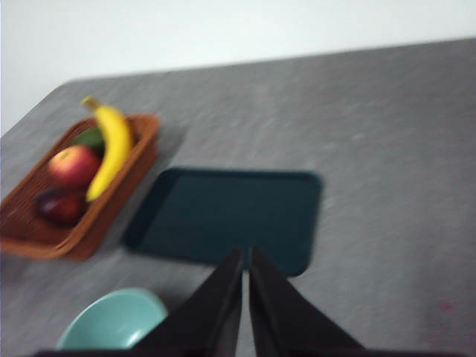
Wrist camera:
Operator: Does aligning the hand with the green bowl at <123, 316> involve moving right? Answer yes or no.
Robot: No.
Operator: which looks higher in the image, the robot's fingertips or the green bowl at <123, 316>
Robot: In the image, the robot's fingertips appear higher than the green bowl at <123, 316>.
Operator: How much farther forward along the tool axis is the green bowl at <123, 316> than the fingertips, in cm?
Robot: 18.5 cm more.
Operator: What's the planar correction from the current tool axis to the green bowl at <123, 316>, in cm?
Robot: The gripper should go 13.3 cm to the left and 20.3 cm down.
